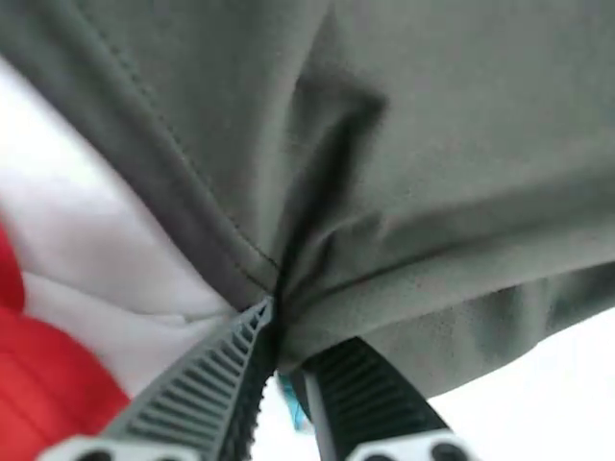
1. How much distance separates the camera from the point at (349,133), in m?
0.109
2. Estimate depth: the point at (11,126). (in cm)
9.8
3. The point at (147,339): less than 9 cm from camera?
no
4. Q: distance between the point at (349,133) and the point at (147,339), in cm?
8.2
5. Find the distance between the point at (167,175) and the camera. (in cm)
10.3
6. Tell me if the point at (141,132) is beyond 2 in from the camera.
yes
